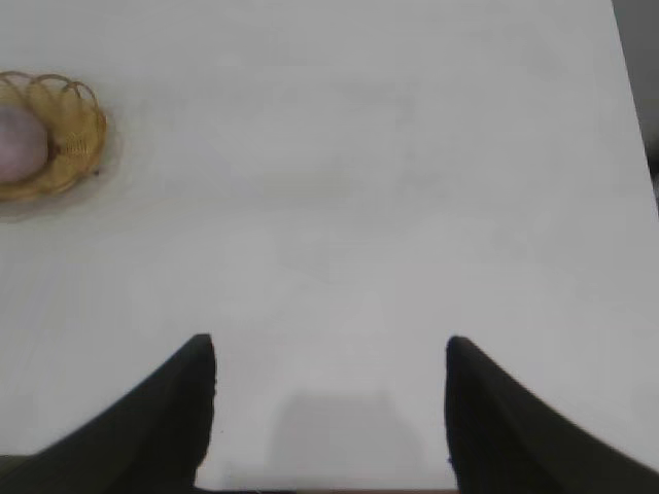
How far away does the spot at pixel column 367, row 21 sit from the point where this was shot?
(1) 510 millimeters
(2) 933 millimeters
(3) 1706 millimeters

1

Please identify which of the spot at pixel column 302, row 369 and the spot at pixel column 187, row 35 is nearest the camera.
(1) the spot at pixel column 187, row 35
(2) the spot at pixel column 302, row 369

2

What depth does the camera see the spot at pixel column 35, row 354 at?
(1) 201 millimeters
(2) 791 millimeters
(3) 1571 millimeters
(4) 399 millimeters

4

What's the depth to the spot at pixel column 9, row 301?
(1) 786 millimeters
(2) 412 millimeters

2

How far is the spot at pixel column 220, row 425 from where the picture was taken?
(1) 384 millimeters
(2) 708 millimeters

1

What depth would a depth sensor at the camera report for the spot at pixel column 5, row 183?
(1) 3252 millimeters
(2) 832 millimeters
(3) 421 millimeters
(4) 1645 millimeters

3

